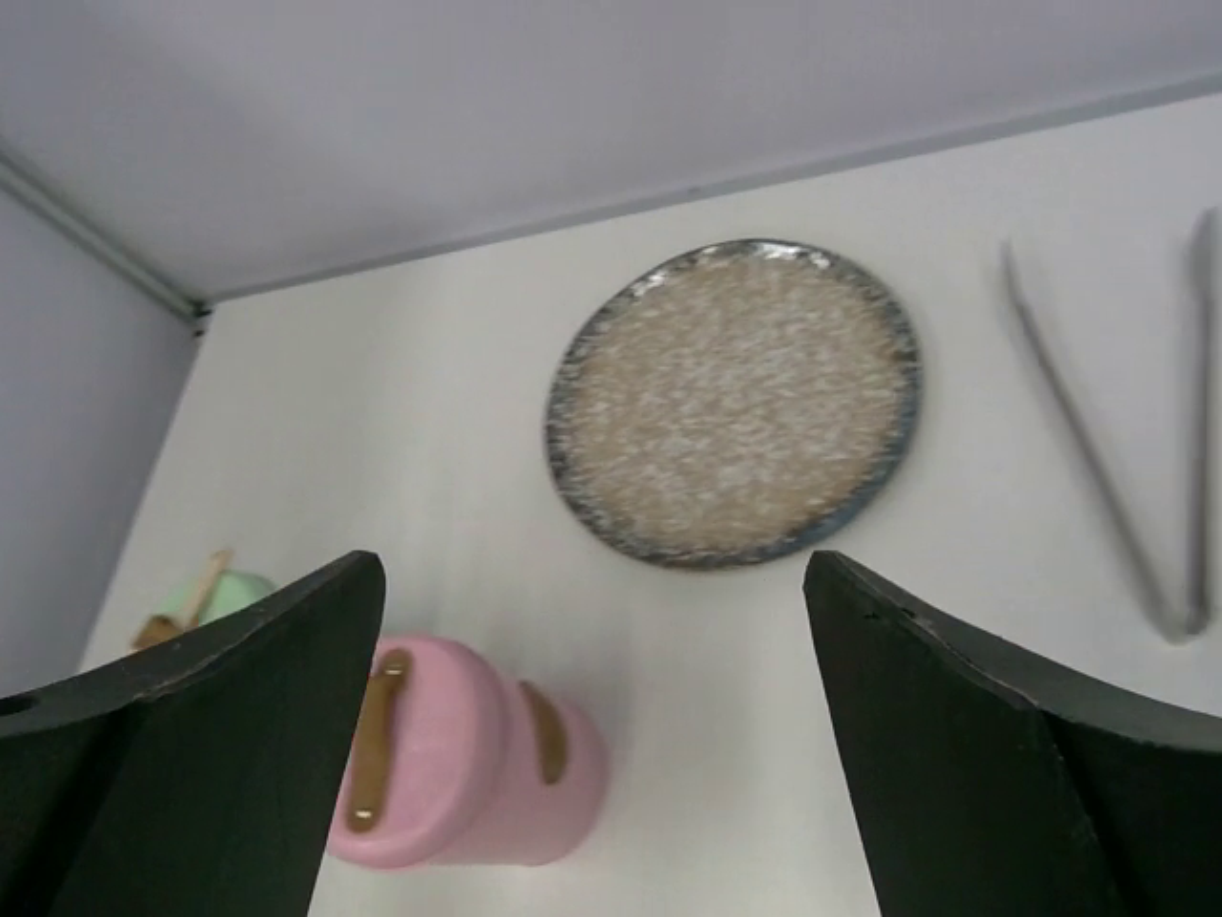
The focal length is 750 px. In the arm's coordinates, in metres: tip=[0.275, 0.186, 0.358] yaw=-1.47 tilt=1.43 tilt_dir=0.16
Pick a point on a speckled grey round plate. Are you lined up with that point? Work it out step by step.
Speckled grey round plate: at (736, 402)
Spot straight below the gripper: (809, 790)
Offset right in the image ≈ -0.016 m
Offset up in the image ≈ 0.263 m
Image right, in the arm's axes = (cos(yaw), sin(yaw)) = (cos(-1.47), sin(-1.47)) = (0.101, -0.995)
Image up, in the arm's axes = (-sin(yaw), cos(yaw)) = (0.995, 0.101)
Move = offset right × image right + offset up × image up = -0.016 × (0.101, -0.995) + 0.263 × (0.995, 0.101) = (0.260, 0.042) m
New position = tip + move = (0.275, 0.186) + (0.260, 0.042) = (0.535, 0.228) m
Length of the move = √(0.260² + 0.042²) = 0.263 m
Lined up (within 0.02 m)? 0.263 ≥ 0.02, so no
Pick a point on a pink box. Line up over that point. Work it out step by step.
Pink box: at (499, 765)
Spot straight below the gripper: (809, 790)
Offset right in the image ≈ -0.124 m
Offset up in the image ≈ -0.001 m
Image right, in the arm's axes = (cos(yaw), sin(yaw)) = (cos(-1.47), sin(-1.47)) = (0.101, -0.995)
Image up, in the arm's axes = (-sin(yaw), cos(yaw)) = (0.995, 0.101)
Move = offset right × image right + offset up × image up = -0.124 × (0.101, -0.995) + (-0.001) × (0.995, 0.101) = (-0.014, 0.123) m
New position = tip + move = (0.275, 0.186) + (-0.014, 0.123) = (0.261, 0.309) m
Length of the move = √((-0.014)² + 0.123²) = 0.124 m
Lined up already (within 0.02 m)? 0.124 ≥ 0.02, so no
